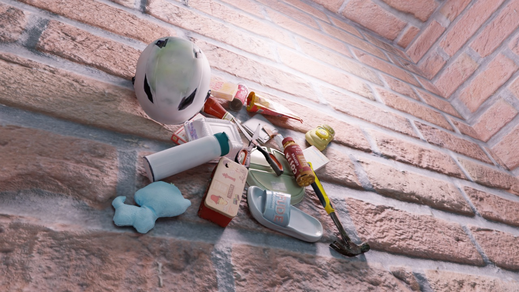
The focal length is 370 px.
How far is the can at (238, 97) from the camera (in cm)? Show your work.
Edge pixels: (245, 84), (233, 110)
True size ≈ 10.4 cm
Size in pixels = sqrt((245 - 233)^2 + (110 - 84)^2) = 29 px
Distance from the camera = focal length * true size / size in pixels = 370 * 10.4 / 29 = 132.7 cm
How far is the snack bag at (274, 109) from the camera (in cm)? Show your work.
Edge pixels: (247, 97), (302, 122)
True size ≈ 22.6 cm
Size in pixels = sqrt((302 - 247)^2 + (122 - 97)^2) = 60 px
Distance from the camera = focal length * true size / size in pixels = 370 * 22.6 / 60 = 139.4 cm
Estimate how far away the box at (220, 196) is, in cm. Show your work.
Edge pixels: (236, 162), (213, 222)
True size ≈ 16.4 cm
Size in pixels = sqrt((236 - 213)^2 + (222 - 162)^2) = 64 px
Distance from the camera = focal length * true size / size in pixels = 370 * 16.4 / 64 = 94.8 cm
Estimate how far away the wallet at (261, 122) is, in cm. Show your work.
Edge pixels: (249, 118), (271, 138)
True size ≈ 10.2 cm
Size in pixels = sqrt((271 - 249)^2 + (138 - 118)^2) = 30 px
Distance from the camera = focal length * true size / size in pixels = 370 * 10.2 / 30 = 125.8 cm
